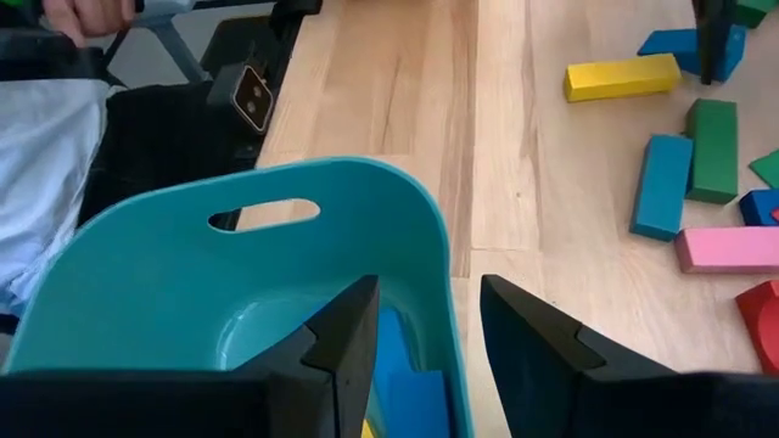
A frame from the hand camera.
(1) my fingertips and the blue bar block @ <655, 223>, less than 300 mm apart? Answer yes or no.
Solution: Yes
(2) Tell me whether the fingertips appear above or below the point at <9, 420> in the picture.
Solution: In the picture, the fingertips are above the point at <9, 420>.
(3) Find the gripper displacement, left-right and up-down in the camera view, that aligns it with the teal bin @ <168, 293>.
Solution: 140 mm left and 63 mm down.
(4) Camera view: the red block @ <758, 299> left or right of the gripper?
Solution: Hmm, right.
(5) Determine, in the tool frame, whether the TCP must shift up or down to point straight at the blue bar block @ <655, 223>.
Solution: It's down.
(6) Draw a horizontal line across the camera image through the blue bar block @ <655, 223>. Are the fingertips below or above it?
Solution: The fingertips appear below the blue bar block @ <655, 223> in the camera image.
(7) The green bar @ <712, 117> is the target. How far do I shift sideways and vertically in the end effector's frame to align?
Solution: It's 206 mm right and 28 mm up in the gripper's frame.
